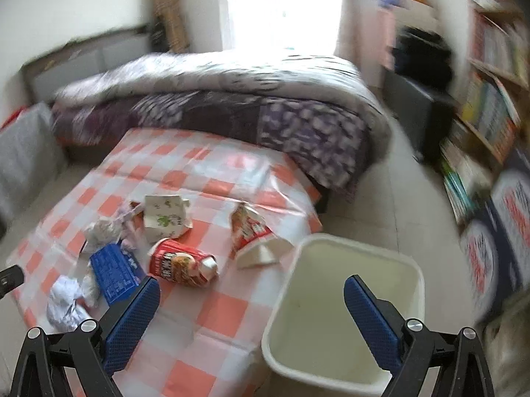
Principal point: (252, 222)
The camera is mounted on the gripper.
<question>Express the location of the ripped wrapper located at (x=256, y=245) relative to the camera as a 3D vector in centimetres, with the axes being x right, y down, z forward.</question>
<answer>(0.4, 3.9, 30.4)</answer>
